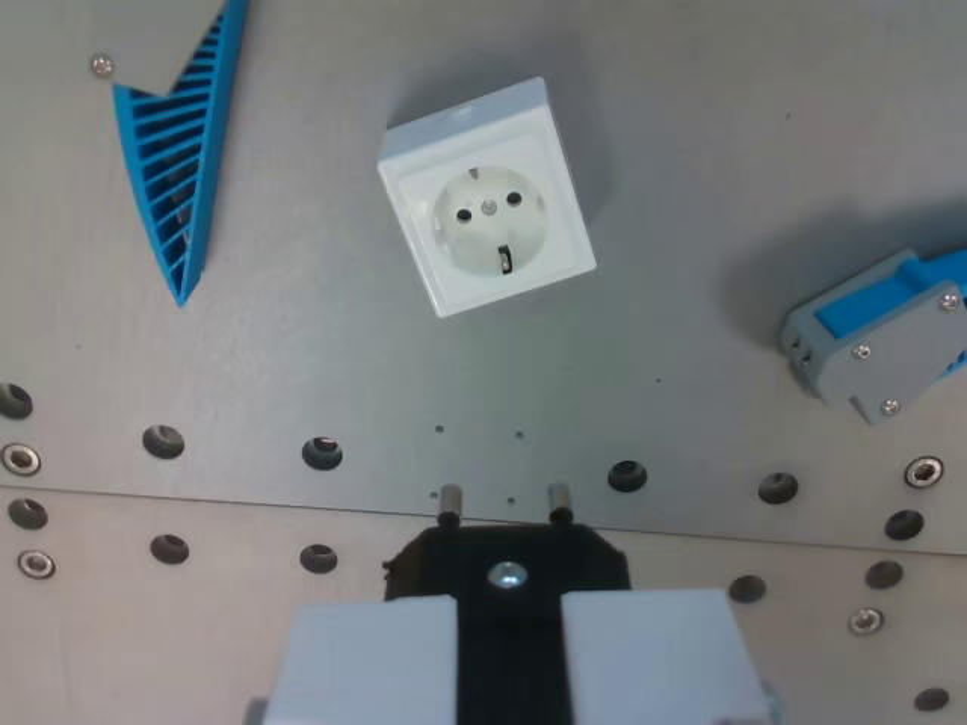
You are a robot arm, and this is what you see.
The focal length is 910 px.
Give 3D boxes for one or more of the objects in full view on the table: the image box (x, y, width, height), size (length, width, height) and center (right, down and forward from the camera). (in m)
1. white power socket: [378, 77, 217, 240], [0.063, 0.060, 0.050], [0.002, -0.063, 0.336] m

